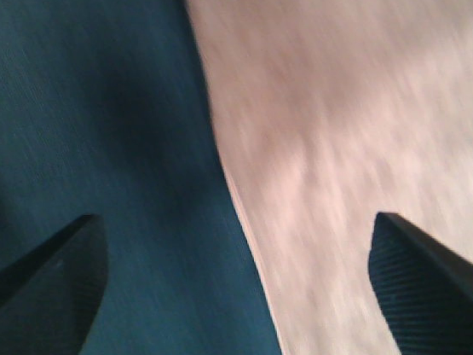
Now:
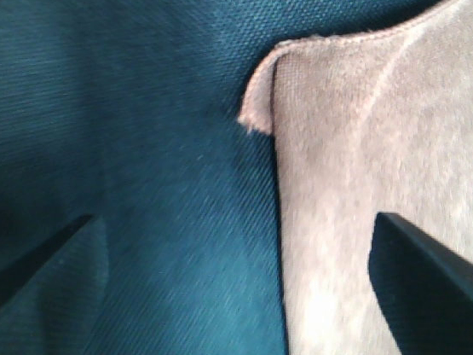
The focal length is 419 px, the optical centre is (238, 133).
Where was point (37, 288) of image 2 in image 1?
on the gripper
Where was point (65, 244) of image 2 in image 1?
on the gripper
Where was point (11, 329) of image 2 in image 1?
on the gripper
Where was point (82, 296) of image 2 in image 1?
on the gripper
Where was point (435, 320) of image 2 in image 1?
on the gripper
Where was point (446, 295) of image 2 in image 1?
on the gripper
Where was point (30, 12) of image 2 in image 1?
out of view
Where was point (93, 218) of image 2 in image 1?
on the gripper
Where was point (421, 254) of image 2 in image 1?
on the gripper
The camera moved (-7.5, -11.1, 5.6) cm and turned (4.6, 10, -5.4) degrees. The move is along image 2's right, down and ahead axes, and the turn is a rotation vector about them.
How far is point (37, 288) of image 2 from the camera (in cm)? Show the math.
Same point in image 1: it moves with the camera, so can't triangulate
Depth by eye: about 8.1 cm
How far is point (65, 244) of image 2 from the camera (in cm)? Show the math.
Same point in image 1: it moves with the camera, so can't triangulate
Depth by eye: about 9.6 cm
